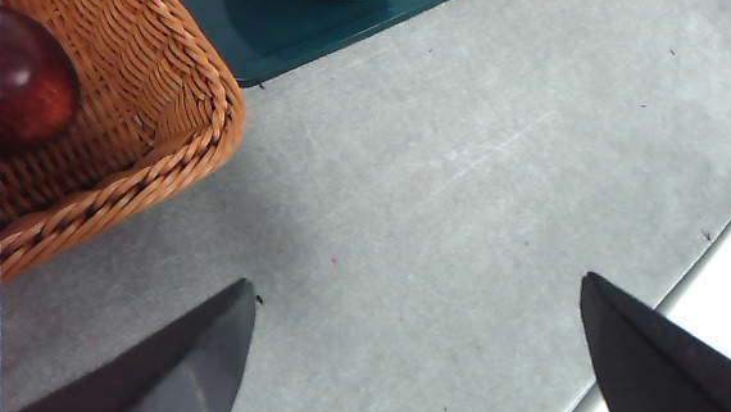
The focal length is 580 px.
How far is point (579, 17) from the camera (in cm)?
47.0
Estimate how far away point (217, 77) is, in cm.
26.4
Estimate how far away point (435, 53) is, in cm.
40.1
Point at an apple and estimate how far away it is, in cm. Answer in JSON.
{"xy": [39, 77], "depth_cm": 23.6}
